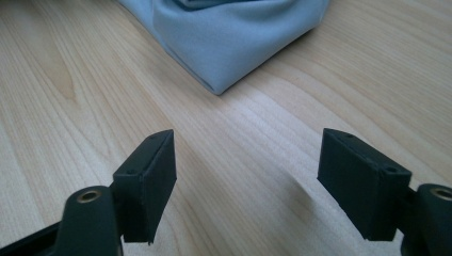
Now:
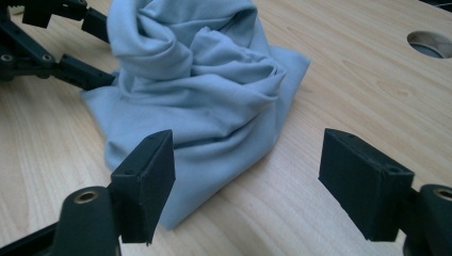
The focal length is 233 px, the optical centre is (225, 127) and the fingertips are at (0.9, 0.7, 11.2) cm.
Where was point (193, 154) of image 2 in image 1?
[244, 8]
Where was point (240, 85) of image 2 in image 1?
out of view
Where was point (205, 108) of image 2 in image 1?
out of view
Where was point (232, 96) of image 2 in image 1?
out of view
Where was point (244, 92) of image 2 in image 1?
out of view
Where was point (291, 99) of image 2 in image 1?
out of view
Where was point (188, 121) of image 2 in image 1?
out of view
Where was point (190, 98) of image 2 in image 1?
out of view
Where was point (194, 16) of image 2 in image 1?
out of view
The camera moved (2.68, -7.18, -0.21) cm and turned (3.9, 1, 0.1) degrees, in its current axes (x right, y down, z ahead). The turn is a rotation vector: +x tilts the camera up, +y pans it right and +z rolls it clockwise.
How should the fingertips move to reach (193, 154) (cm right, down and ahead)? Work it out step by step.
Same point in image 1: (244, 8)
Lens distortion: small
Without the rotation = (244, 8) rotated by (-3.9, -1, -0.1) degrees = (239, 27)
Disparity in y = 27 - 154 = -127 px
Pixels from centre = 27 - 127 = -100 px
Depth = (focal length * move down - pixels from centre * move ahead) / disparity = (233 * (-7.18) - (-100) * (-0.21)) / (-127) = (-1672.94 - 21) / (-127) = -1693.94 / (-127) = 13.3 cm
Right of the camera = (x - centre x) * depth / focal length = (193 - 225) * 13.3 / 233 = -1.8 cm
Down from the camera = (y - centre y) * depth / focal length = (154 - 127) * 13.3 / 233 = 1.5 cm
Offset = (right, down, depth) - fingertips = (-1.8, 1.5, 13.3) - (0.9, 0.7, 11.2) = (-2.7, 0.8, 2.1) cm
Between the fingers? no
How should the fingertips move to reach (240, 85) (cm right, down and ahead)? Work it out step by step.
Same point in image 1: out of view, so can't triangulate
Depth ≈ 13.3 cm
Right of the camera = (x - centre x) * depth / focal length = (240 - 225) * 13.3 / 233 = 0.9 cm
Down from the camera = (y - centre y) * depth / focal length = (85 - 127) * 13.3 / 233 = -2.4 cm
Offset = (right, down, depth) - fingertips = (0.9, -2.4, 13.3) - (0.9, 0.7, 11.2) = (0.0, -3.1, 2.1) cm
Between the fingers? no
